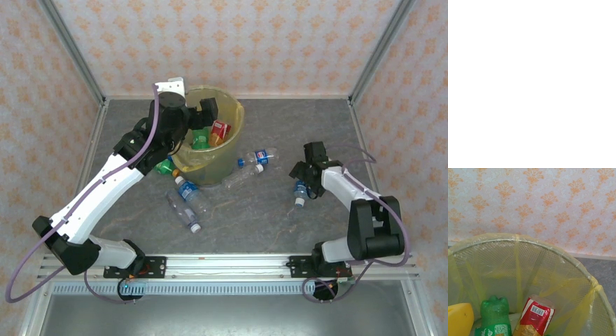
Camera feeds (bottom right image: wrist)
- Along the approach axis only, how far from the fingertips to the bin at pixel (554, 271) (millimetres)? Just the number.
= 182
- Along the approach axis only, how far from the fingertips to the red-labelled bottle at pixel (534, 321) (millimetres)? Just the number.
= 138
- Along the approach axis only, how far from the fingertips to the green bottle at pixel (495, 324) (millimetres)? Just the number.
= 148
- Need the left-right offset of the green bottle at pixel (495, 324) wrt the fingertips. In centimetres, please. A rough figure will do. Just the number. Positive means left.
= 11
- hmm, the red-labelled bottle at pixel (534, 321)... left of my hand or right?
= left
